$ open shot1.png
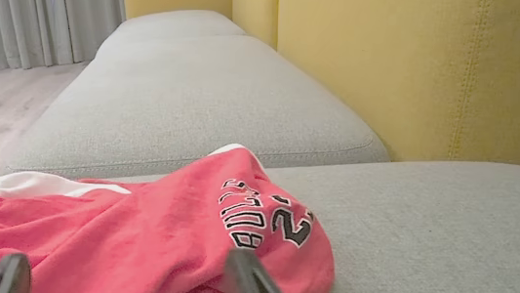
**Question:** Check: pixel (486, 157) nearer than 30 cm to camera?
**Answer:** no

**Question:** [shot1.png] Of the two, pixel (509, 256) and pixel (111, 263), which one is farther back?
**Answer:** pixel (509, 256)

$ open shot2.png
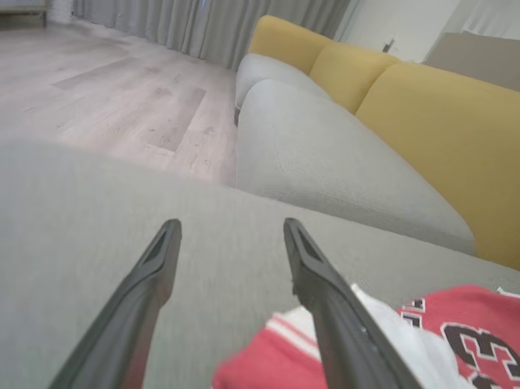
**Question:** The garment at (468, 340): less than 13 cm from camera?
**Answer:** no

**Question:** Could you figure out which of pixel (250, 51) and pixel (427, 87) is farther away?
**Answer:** pixel (250, 51)

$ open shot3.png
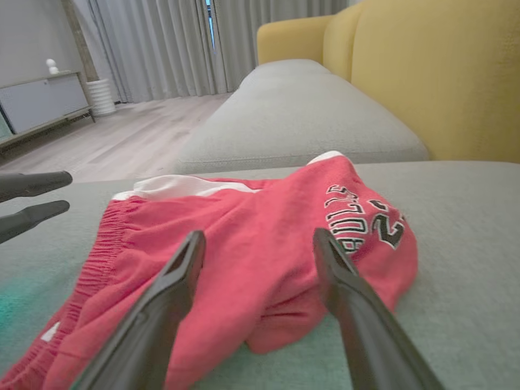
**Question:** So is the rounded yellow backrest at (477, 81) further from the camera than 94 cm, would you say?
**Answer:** no

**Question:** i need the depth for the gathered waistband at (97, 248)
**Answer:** 16.5 cm

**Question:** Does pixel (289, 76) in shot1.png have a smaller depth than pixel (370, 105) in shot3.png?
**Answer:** no

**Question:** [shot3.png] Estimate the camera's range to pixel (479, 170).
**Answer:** 35.2 cm

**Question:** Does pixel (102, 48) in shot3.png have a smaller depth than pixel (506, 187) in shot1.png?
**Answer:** no

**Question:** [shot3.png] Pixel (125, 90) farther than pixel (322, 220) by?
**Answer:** 346.5 cm

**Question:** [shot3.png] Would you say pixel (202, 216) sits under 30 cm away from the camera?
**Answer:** yes

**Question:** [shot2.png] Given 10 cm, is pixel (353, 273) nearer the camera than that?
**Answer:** no

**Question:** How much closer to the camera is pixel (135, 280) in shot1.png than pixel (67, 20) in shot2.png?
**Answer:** 209.8 cm

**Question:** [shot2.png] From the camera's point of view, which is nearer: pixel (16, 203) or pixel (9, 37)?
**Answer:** pixel (16, 203)

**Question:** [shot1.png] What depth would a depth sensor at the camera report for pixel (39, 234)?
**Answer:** 24.1 cm

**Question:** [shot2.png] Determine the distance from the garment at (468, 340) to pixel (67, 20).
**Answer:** 339.4 cm

